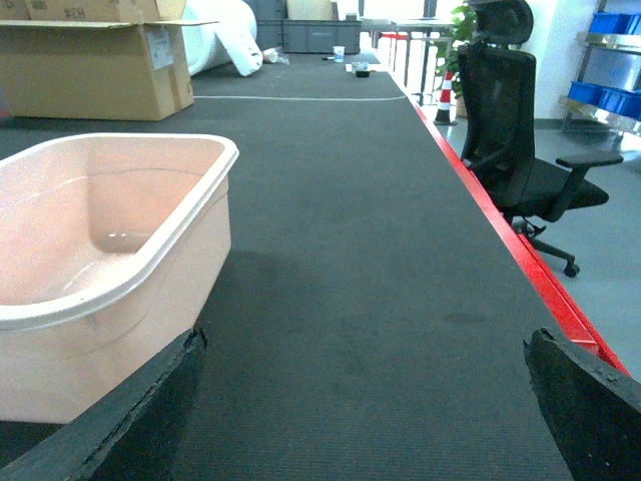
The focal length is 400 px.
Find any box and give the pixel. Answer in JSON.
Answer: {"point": [121, 291]}
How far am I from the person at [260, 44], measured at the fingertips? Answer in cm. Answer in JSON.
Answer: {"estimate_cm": null}
